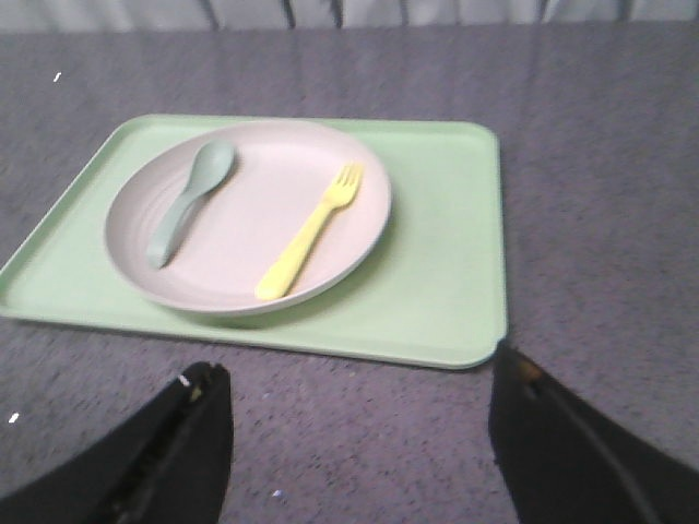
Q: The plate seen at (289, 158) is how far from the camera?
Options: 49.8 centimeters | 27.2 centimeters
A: 49.8 centimeters
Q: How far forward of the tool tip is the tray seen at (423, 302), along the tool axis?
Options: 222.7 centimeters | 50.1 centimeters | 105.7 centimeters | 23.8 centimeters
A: 23.8 centimeters
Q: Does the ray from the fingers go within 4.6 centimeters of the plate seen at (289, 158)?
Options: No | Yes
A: No
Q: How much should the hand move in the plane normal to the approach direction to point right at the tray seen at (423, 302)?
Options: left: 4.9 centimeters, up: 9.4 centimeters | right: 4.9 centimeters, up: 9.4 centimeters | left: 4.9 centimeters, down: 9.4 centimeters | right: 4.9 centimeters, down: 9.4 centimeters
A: right: 4.9 centimeters, down: 9.4 centimeters
